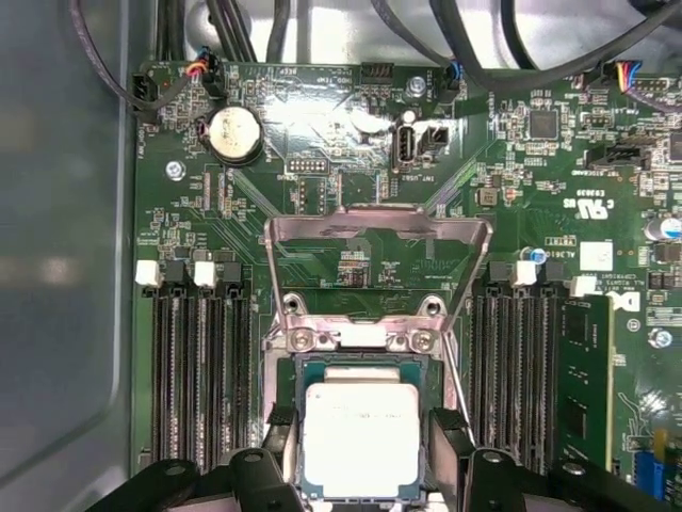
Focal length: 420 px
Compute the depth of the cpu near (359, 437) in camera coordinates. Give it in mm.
159 mm
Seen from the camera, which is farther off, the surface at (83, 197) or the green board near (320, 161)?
the green board near (320, 161)
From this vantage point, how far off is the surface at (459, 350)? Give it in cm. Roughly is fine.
17 cm
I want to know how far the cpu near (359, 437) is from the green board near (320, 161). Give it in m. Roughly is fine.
0.11 m
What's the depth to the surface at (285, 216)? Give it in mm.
166 mm
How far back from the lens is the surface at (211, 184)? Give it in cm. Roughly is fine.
17 cm
